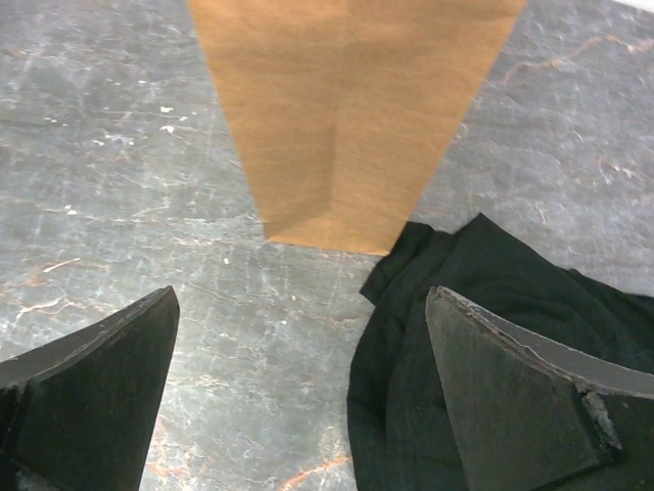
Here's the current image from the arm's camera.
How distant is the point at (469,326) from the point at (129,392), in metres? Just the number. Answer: 0.086
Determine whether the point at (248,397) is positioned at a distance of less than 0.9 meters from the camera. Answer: yes
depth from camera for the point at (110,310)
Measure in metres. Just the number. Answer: 0.394
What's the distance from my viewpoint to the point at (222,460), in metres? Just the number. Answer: 0.360
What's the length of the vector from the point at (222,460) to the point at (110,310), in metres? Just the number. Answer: 0.166
